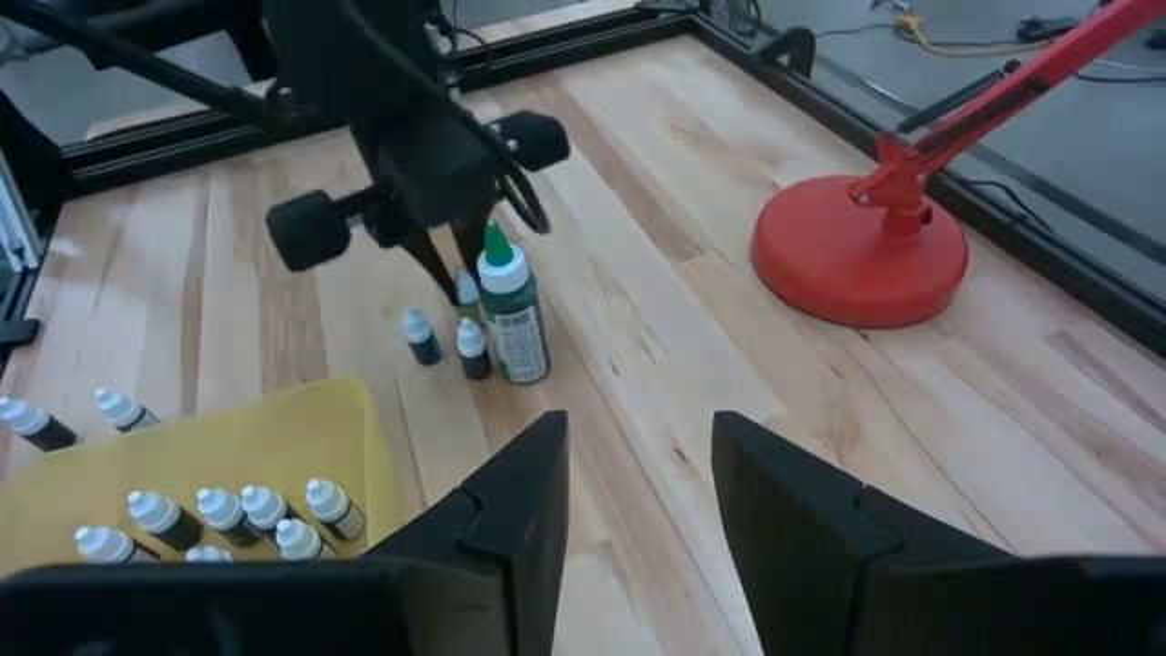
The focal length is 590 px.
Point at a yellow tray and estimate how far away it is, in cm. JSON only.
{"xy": [301, 436], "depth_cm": 33.2}
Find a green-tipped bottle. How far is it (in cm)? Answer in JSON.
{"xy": [512, 308], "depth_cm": 34.1}
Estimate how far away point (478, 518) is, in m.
0.07
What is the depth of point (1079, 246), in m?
0.42
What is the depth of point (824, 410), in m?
0.36
